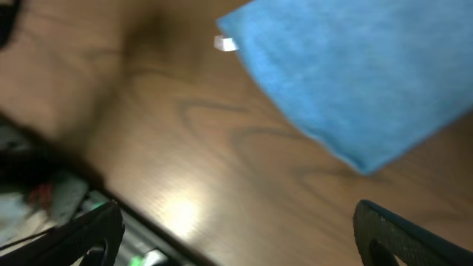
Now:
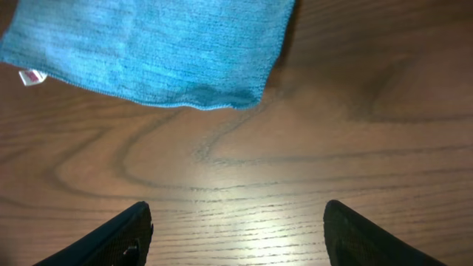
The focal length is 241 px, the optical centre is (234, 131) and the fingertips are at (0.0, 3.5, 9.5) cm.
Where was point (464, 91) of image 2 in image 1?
out of view
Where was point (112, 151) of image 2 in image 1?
[239, 125]
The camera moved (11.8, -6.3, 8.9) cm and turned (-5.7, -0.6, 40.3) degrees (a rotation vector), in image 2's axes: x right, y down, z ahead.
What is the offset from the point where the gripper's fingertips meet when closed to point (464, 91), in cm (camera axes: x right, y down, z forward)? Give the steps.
In image 1: out of view, so can't triangulate
Depth ≈ 16.6 cm
Right of the camera ≈ 16.1 cm
Down from the camera ≈ -2.8 cm
From the fingertips = (right, down, depth) - fingertips = (16.1, -2.8, 16.6) - (0.0, 3.5, 9.5) = (16.1, -6.3, 7.1) cm
Between the fingers? no
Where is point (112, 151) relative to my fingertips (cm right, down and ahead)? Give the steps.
In image 1: (239, 125)
Lens distortion: small
Corrected for the turn = (239, 125) rotated by (5.7, 0.6, -40.3) degrees = (228, 100)
Disparity in x = 228 - 112 = 116 px
Pixels from centre = 228 - 234 = -6 px
Depth = (focal length × move right - pixels from centre × move ahead) / disparity = (241 × 11.8 - (-6) × 8.9) / 116 = (2843.8 - (-53.4)) / 116 = 2897.2 / 116 = 25.0 cm
Right of the camera = (x - centre x) × depth / focal length = (112 - 234) × 25.0 / 241 = -12.7 cm
Down from the camera = (y - centre y) × depth / focal length = (151 - 131) × 25.0 / 241 = 2.1 cm
From the fingertips = (right, down, depth) - fingertips = (-12.7, 2.1, 25.0) - (0.0, 3.5, 9.5) = (-12.7, -1.4, 15.5) cm
Between the fingers? no
